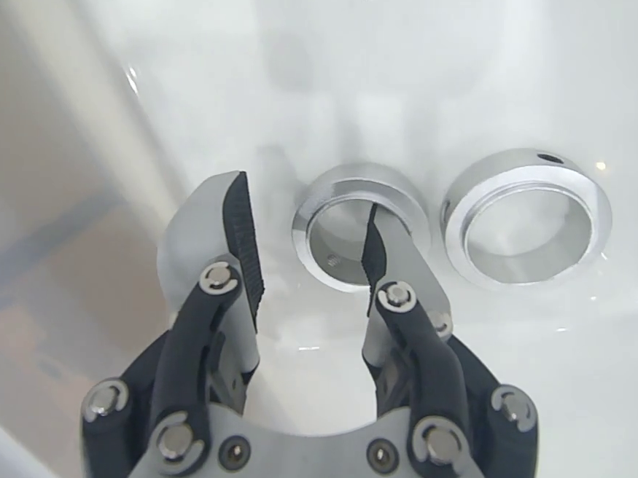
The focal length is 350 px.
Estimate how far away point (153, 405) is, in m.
0.066
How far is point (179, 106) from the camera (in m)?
0.125
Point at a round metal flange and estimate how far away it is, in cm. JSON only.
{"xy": [521, 218], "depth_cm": 11.6}
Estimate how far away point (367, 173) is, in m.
0.117
